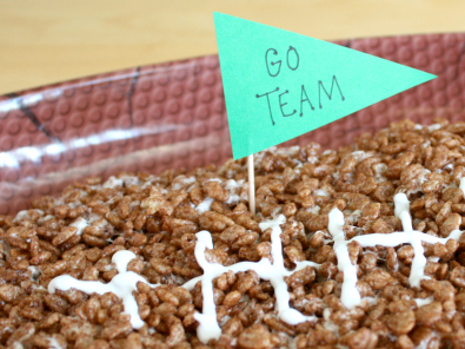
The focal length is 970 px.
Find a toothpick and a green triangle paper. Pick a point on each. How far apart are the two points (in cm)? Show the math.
Toothpick: at (251, 186), depth: about 28.8 cm
Green triangle paper: at (294, 81), depth: about 27.9 cm
Gap across the image: about 3.3 cm
Depth gap = 28.8 - 27.9 = 0.9 cm
Straight-line distance = sqrt(gap across the image^2 + depth gap^2) = sqrt(3.3^2 + 0.9^2) = 3.4 cm
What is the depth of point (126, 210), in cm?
29.5
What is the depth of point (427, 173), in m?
0.293
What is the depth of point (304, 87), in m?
0.280
